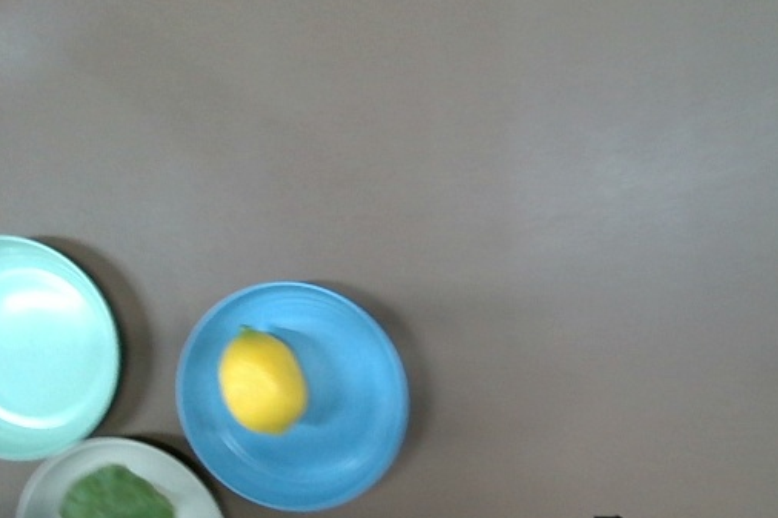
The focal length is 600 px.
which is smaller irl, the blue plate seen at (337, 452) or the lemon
The lemon.
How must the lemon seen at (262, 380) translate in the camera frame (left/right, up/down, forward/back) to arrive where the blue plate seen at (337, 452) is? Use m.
Right 0.048 m; down 0.069 m; forward 0.054 m.
